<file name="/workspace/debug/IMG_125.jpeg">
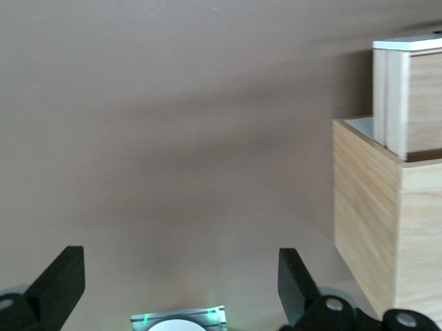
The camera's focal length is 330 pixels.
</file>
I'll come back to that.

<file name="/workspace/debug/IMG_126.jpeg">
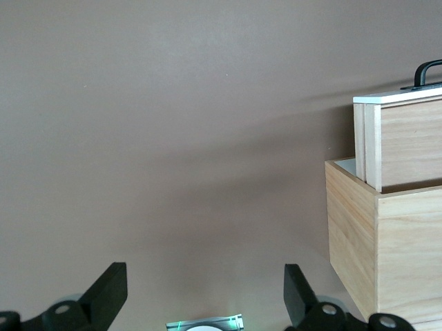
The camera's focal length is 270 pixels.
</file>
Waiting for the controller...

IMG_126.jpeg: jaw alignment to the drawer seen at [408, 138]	30 centimeters right, 9 centimeters up
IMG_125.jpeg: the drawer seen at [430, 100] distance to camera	41 centimeters
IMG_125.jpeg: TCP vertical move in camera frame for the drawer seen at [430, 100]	Up
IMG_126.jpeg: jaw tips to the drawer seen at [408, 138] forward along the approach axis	26 centimeters
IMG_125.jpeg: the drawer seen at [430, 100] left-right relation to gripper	Right
